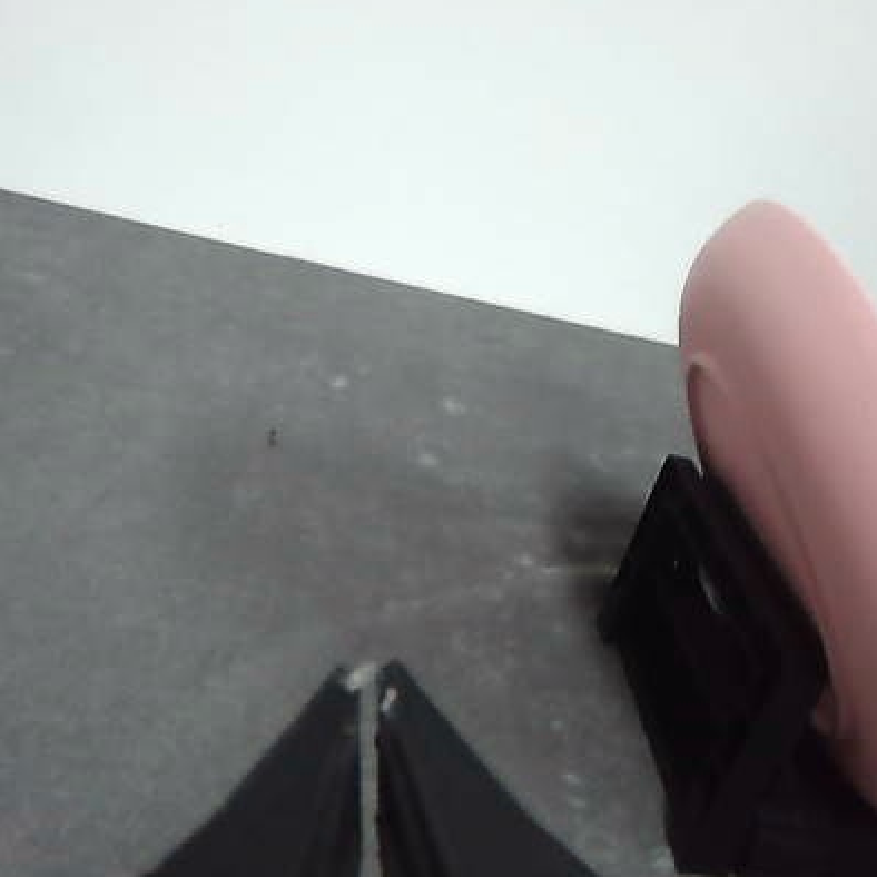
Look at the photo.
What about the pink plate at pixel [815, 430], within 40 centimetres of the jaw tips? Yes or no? yes
